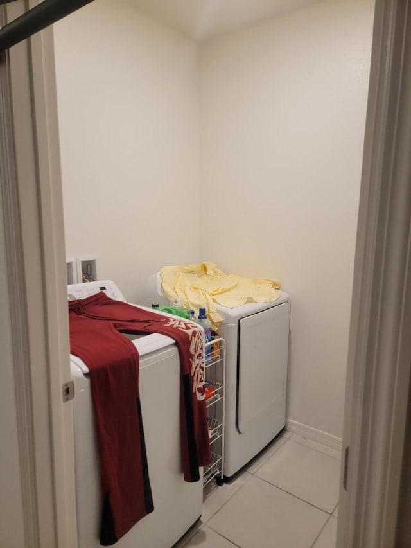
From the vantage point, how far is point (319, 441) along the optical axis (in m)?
2.35

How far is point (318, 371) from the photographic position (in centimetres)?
232

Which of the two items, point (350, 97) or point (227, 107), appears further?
point (227, 107)

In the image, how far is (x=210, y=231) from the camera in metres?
2.69

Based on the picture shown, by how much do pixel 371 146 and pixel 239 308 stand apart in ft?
4.75

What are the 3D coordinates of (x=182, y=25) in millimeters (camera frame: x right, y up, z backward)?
(-150, 1588, -2277)

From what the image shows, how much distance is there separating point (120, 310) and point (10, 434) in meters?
0.78

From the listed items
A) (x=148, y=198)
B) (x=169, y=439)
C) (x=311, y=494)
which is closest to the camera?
(x=169, y=439)

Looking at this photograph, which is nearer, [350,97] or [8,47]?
[8,47]

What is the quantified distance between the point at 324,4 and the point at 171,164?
49.6 inches

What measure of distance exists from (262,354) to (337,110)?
1.48 m

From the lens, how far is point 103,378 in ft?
3.85

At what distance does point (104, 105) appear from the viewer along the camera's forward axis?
79.0 inches

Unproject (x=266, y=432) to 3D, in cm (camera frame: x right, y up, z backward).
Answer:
(39, -100, -226)

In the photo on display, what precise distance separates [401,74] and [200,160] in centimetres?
228

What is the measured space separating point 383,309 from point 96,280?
177 centimetres

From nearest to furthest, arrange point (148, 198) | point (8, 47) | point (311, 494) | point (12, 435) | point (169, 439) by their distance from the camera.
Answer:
point (8, 47) → point (12, 435) → point (169, 439) → point (311, 494) → point (148, 198)

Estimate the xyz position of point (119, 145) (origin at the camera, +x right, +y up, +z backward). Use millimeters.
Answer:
(-511, 759, -2107)

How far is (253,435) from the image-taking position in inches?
84.0

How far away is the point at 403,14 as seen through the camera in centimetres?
48

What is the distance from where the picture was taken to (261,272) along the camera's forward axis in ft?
8.16

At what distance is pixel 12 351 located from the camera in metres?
0.92

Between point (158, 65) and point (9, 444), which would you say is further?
point (158, 65)
